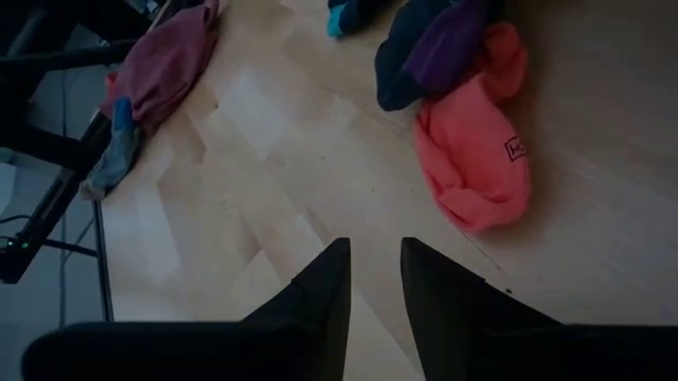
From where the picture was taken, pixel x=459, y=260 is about 17.6 centimetres away.
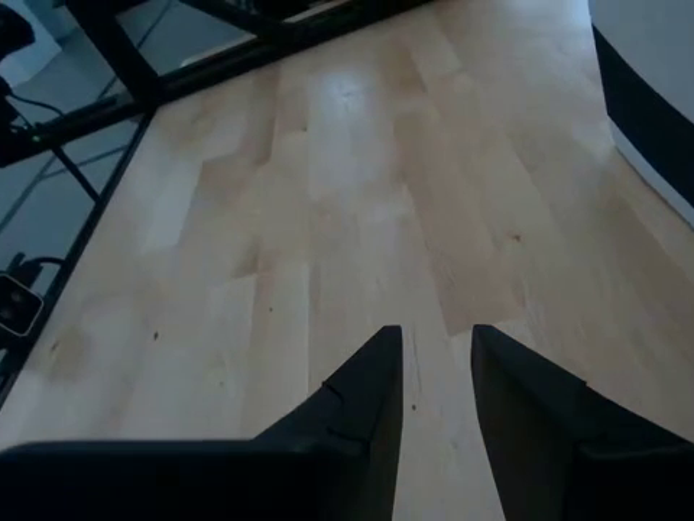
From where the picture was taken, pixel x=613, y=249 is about 26.0 centimetres away.
